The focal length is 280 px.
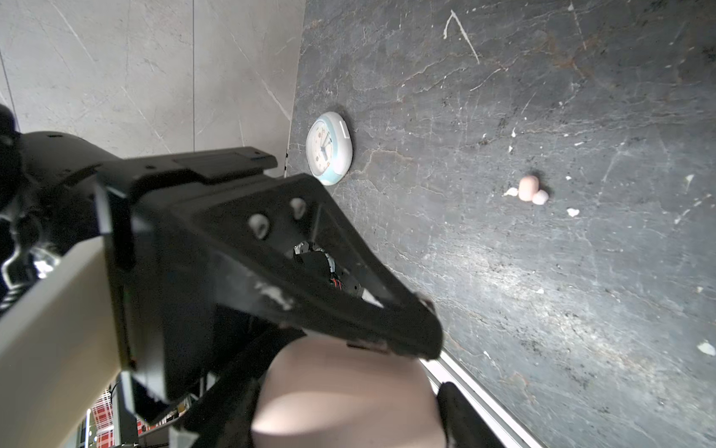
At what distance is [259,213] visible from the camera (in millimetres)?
94

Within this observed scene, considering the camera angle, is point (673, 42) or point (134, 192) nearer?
point (134, 192)

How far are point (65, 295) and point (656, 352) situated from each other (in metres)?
0.334

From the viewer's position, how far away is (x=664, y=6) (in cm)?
20.1

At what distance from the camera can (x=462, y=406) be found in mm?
81

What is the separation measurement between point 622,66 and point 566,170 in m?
0.074

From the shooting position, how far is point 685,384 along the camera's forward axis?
0.661 feet

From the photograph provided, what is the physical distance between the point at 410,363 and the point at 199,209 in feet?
0.253

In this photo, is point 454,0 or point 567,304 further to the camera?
point 454,0

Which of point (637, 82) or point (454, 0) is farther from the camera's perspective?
point (454, 0)

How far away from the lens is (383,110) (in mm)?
405

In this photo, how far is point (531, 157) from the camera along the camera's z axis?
266 millimetres

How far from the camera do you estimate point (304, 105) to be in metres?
0.572

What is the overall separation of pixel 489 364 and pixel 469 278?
89mm

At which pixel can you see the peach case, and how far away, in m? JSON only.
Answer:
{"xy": [346, 412], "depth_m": 0.077}

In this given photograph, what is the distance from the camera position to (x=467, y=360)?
0.329 m

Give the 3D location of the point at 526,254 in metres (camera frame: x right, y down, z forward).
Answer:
(0.160, 0.028, 0.274)

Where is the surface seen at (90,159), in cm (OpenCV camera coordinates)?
(-12.5, -2.8, 12.9)
